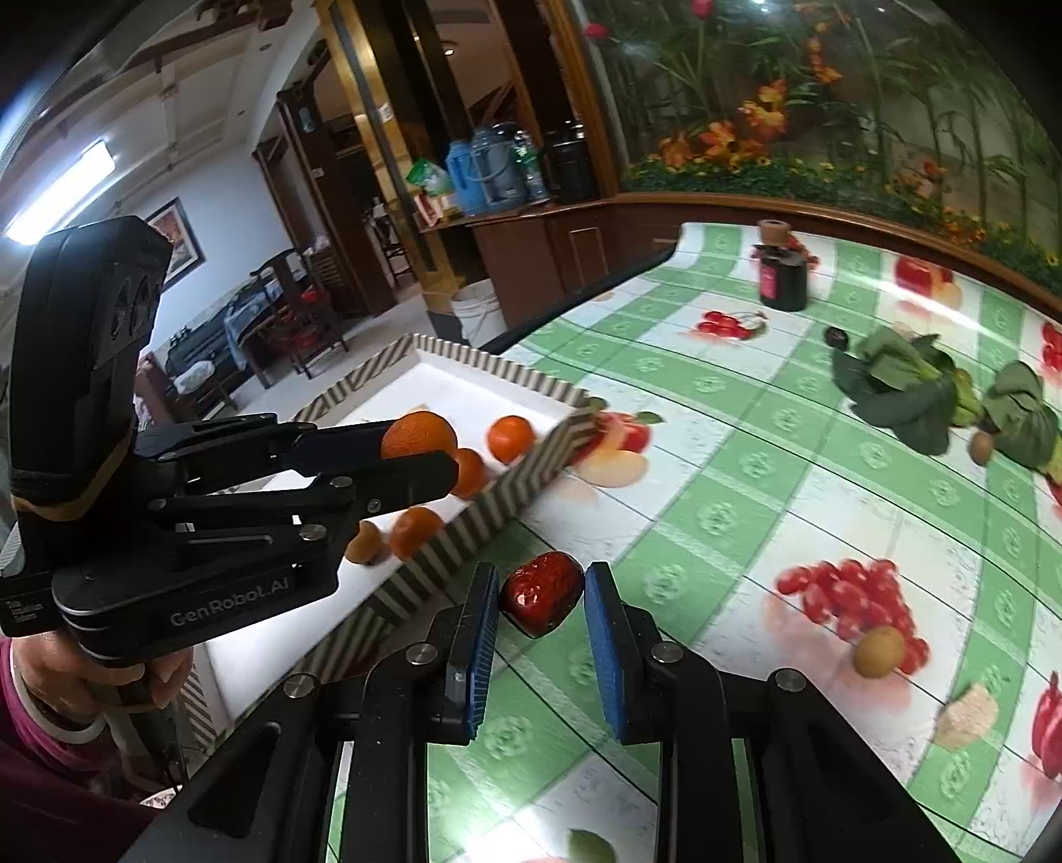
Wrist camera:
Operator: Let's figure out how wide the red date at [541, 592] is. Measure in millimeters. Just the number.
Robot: 26
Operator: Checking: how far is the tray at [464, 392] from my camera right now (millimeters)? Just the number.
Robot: 341
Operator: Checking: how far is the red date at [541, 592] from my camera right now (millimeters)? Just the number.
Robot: 110
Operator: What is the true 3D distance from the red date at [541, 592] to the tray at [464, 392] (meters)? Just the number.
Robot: 0.259
